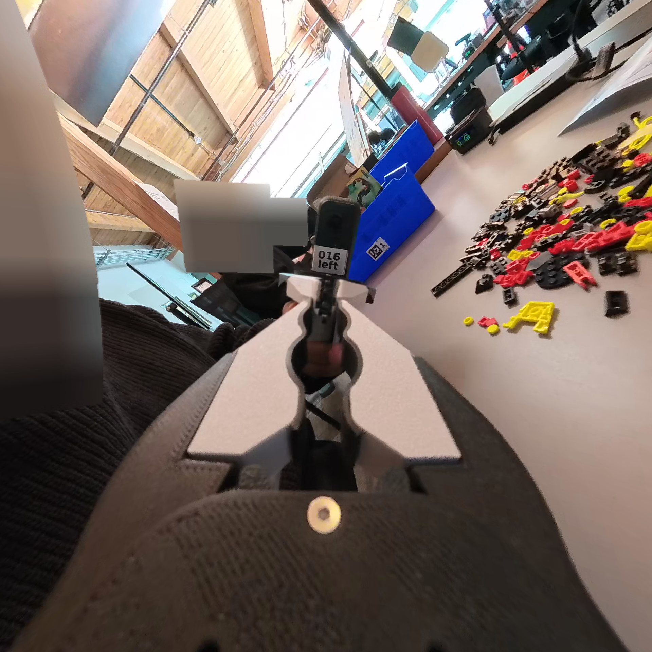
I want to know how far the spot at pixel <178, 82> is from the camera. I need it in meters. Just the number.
3.68
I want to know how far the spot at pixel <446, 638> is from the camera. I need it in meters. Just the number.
0.04
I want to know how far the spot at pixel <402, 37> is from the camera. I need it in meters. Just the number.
2.17
